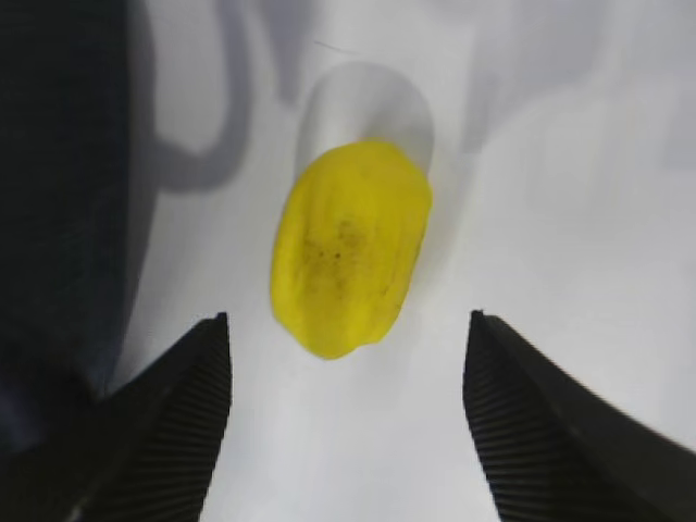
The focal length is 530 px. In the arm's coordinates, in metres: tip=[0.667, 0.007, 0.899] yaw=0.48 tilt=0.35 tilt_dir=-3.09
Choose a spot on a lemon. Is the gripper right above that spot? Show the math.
Lemon: pixel (350, 262)
Where the gripper would land: (367, 319)
Error right in the image: about -0.004 m
Error up in the image: about 0.016 m
Image right, in the arm's axes = (cos(yaw), sin(yaw)) = (cos(0.48), sin(0.48)) = (0.887, 0.462)
Image up, in the arm's axes = (-sin(yaw), cos(yaw)) = (-0.462, 0.887)
Move = error right * image right + error up * image up = -0.004 * (0.887, 0.462) + 0.016 * (-0.462, 0.887) = (-0.011, 0.012) m
Target = tip + move = (0.667, 0.007) + (-0.011, 0.012) = (0.656, 0.019) m
Distance to move = sqrt((-0.011)^2 + 0.012^2) = 0.016 m
Lined up (within 0.02 m)? 0.016 < 0.02, so yes
